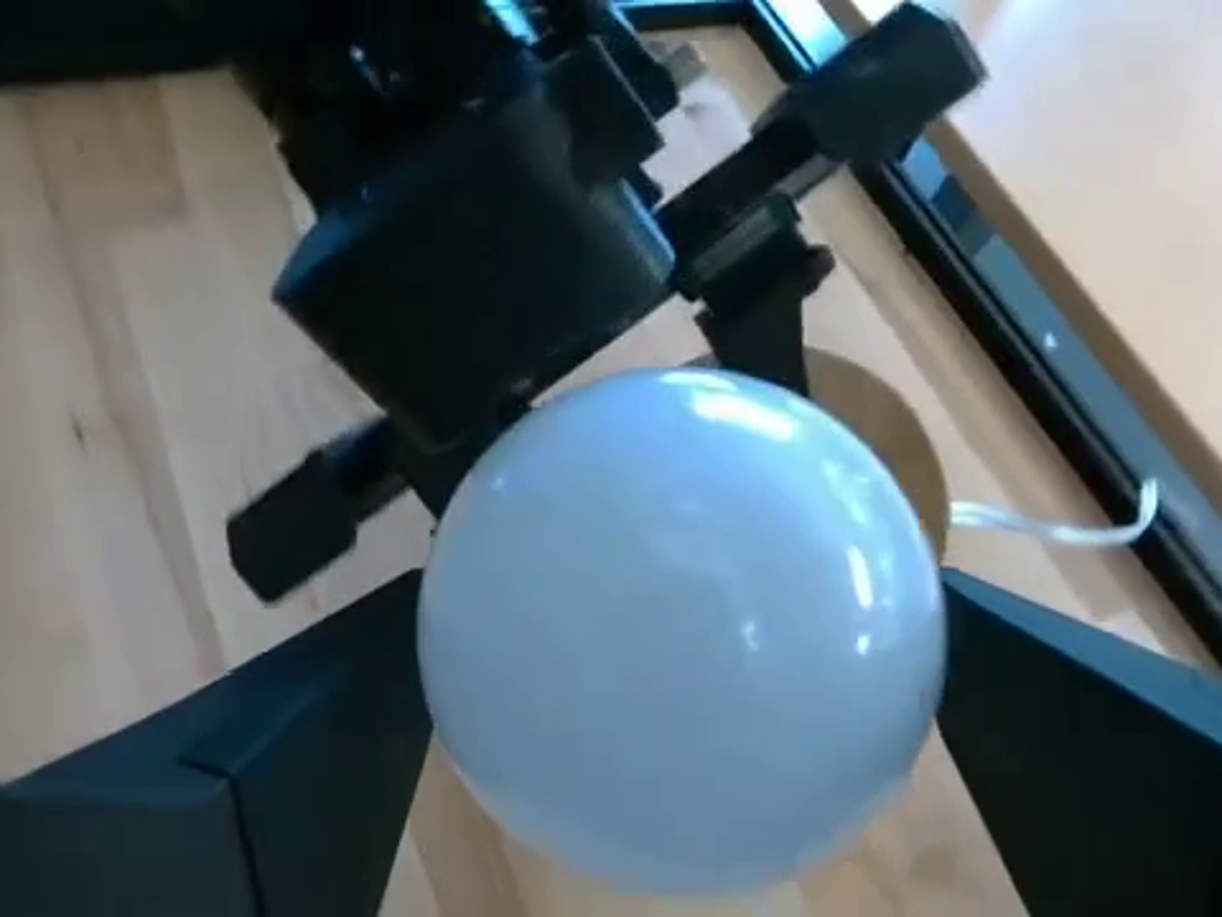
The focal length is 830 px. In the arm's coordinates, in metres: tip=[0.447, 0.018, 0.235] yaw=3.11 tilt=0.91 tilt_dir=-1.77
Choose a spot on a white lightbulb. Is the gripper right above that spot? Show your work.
White lightbulb: at (686, 635)
Where the gripper would land: (687, 601)
Offset right in the picture ≈ -0.009 m
Offset up in the picture ≈ -0.013 m
Picture right, in the arm's axes = (cos(yaw), sin(yaw)) = (cos(3.11), sin(3.11)) = (-1.000, 0.032)
Picture up, in the arm's axes = (-sin(yaw), cos(yaw)) = (-0.032, -1.000)
Move = offset right × picture right + offset up × picture up = -0.009 × (-1.000, 0.032) + (-0.013) × (-0.032, -1.000) = (0.009, 0.013) m
New position = tip + move = (0.447, 0.018) + (0.009, 0.013) = (0.456, 0.031) m
Distance to move = √(0.009² + 0.013²) = 0.016 m
Lined up (within 0.02 m)? 0.016 < 0.02, so yes
